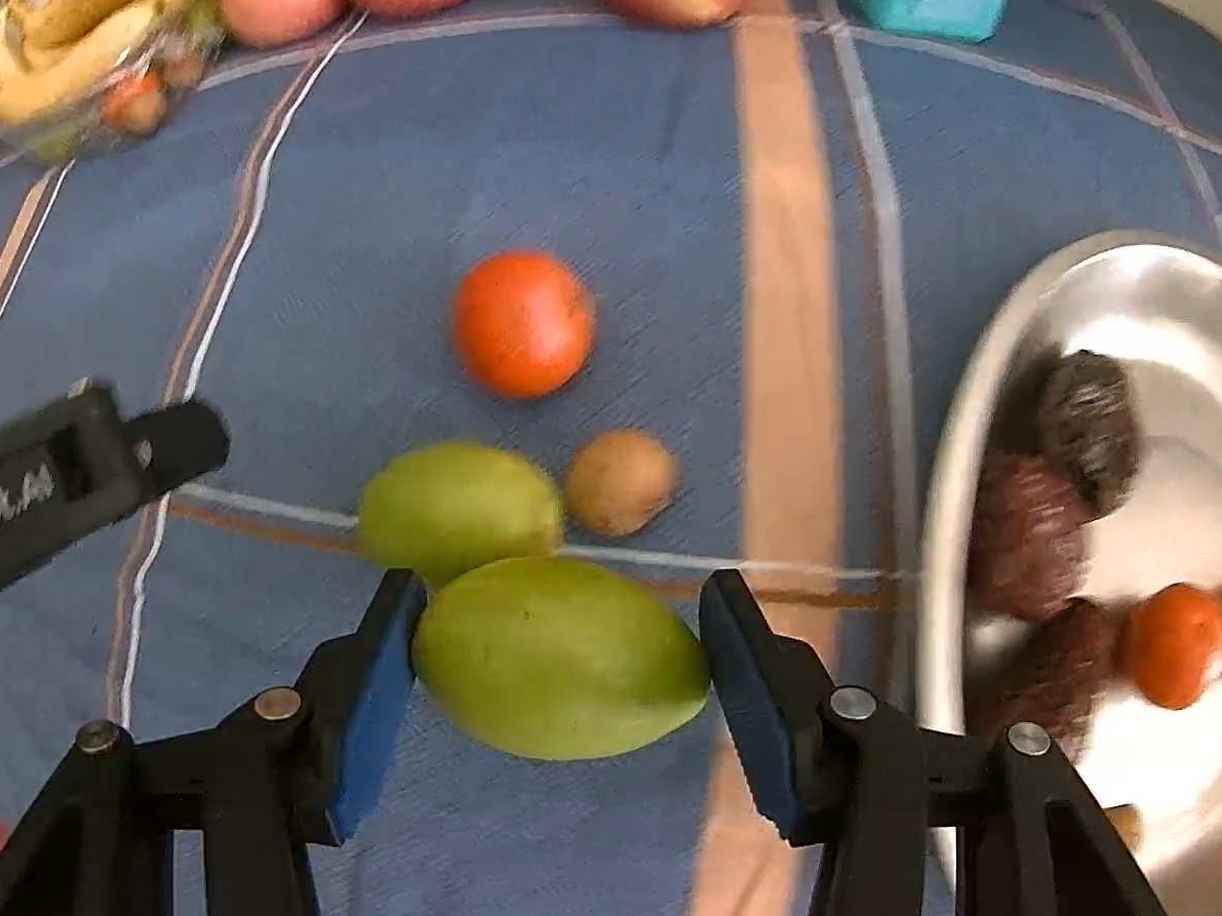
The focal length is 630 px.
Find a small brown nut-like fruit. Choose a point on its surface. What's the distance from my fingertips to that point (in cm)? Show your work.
Where the fingertips would meet: pixel (562, 595), depth ≈ 12.9 cm
Small brown nut-like fruit: pixel (620, 483), depth ≈ 14.6 cm
Forward = object depth - fingertip depth = 14.6 - 12.9 = 1.7 cm
Right of the fingertips ≈ 1.4 cm
Down from the fingertips ≈ -2.2 cm
Total distance = sqrt(forward^2 + right^2 + down^2) = sqrt(1.7^2 + 1.4^2 + (-2.2)^2) = 3.1 cm
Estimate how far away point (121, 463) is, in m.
0.087
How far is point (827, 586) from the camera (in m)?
0.147
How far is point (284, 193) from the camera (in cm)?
22.6
